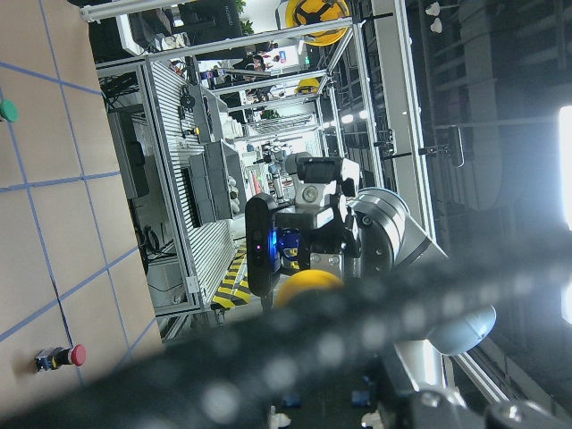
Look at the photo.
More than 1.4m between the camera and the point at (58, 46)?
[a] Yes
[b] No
[b] No
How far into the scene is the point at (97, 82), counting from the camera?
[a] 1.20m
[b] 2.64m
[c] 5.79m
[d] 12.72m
[a] 1.20m
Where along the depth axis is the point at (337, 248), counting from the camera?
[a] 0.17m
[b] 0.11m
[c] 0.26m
[c] 0.26m
